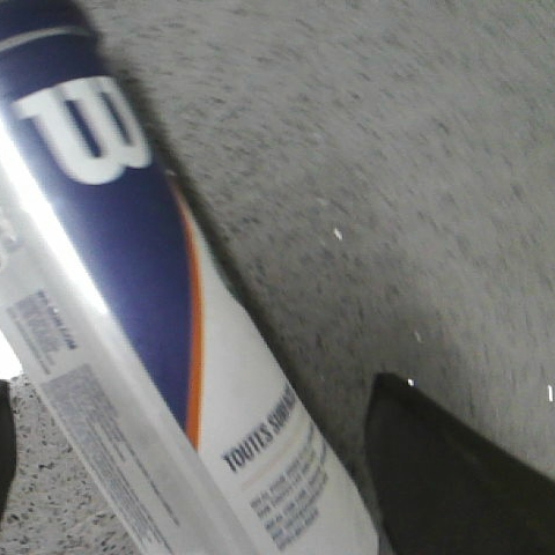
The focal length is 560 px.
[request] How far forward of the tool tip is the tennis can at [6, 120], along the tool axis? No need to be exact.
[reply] 6 cm
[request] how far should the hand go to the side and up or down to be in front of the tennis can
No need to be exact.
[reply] left: 5 cm; up: 5 cm
